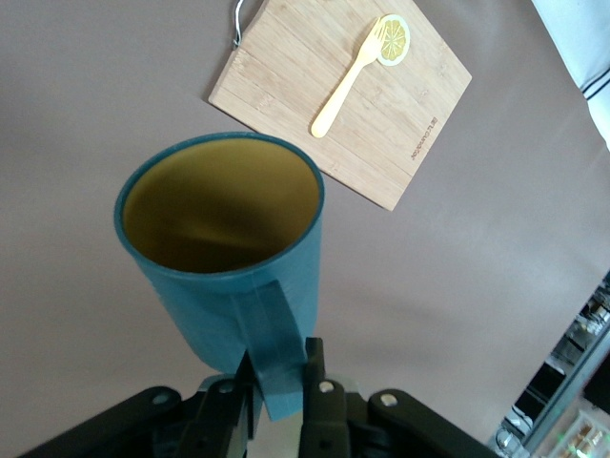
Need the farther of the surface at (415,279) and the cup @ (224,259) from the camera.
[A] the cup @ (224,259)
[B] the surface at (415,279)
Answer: [B] the surface at (415,279)
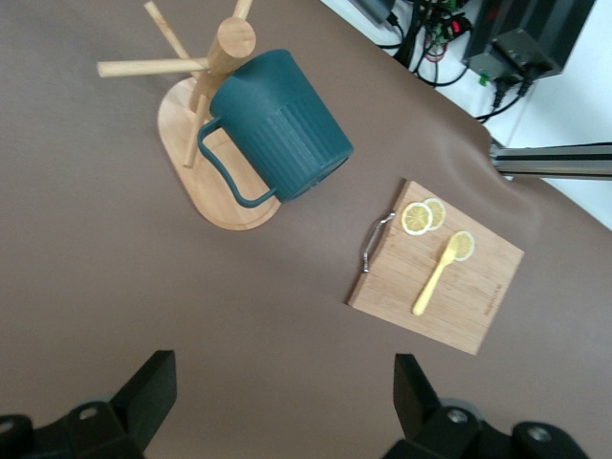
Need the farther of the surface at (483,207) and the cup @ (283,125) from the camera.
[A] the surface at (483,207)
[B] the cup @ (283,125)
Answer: [A] the surface at (483,207)
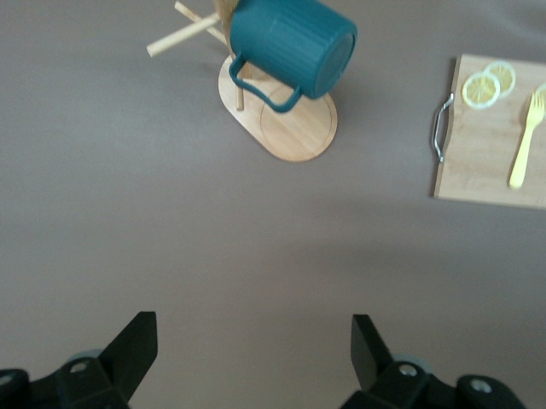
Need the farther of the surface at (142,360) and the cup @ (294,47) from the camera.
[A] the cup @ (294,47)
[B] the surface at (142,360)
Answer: [A] the cup @ (294,47)
